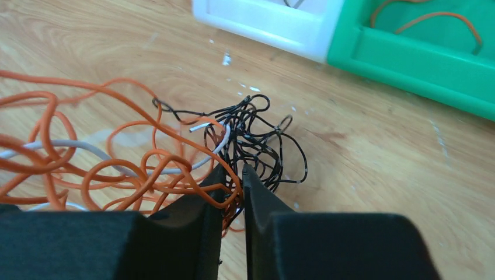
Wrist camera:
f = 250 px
How distant is the green plastic bin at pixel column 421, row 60 from the gripper fingertips (meters)? Return JSON. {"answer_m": 0.126}
